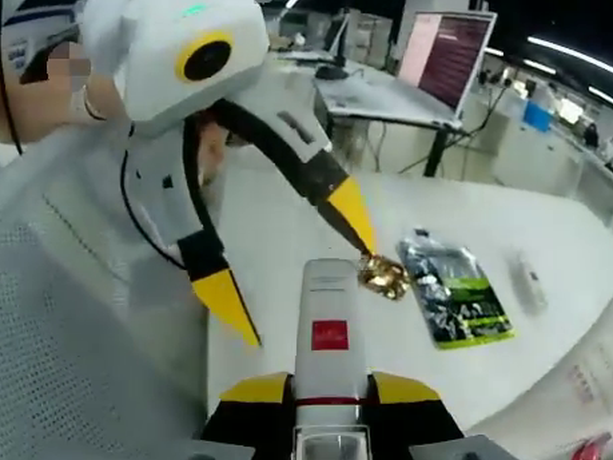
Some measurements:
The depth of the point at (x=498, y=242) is 398 mm.
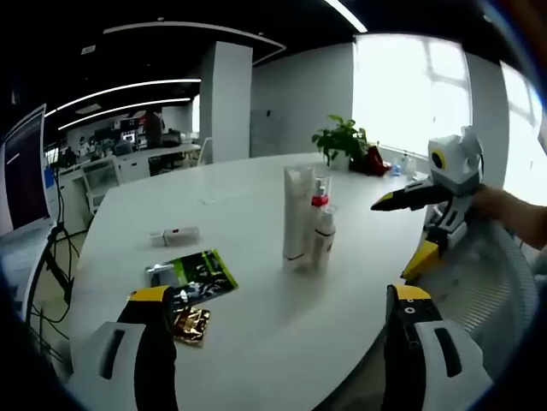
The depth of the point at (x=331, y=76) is 2187 mm.
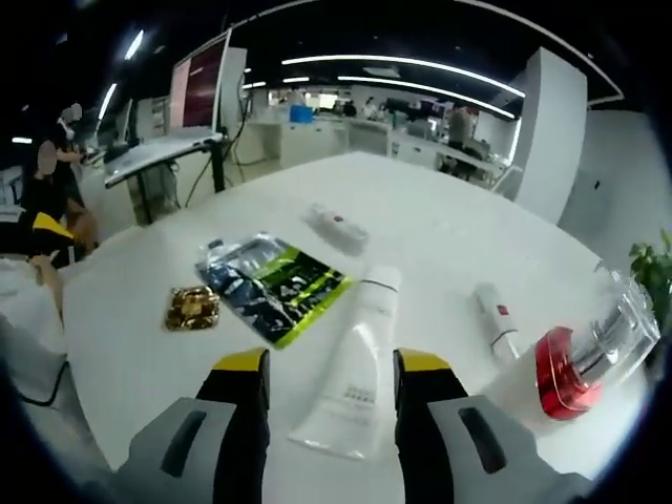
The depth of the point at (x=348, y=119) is 1765 mm.
